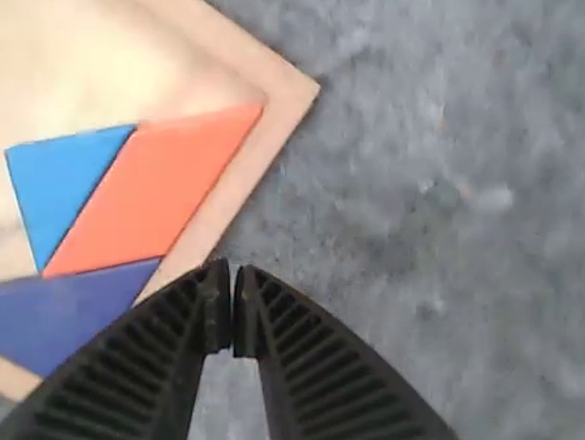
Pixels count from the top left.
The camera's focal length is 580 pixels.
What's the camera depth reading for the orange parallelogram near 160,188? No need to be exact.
That's 16 cm.

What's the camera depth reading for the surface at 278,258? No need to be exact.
That's 18 cm.

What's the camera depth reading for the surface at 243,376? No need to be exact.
That's 18 cm.

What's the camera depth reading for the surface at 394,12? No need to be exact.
That's 17 cm.

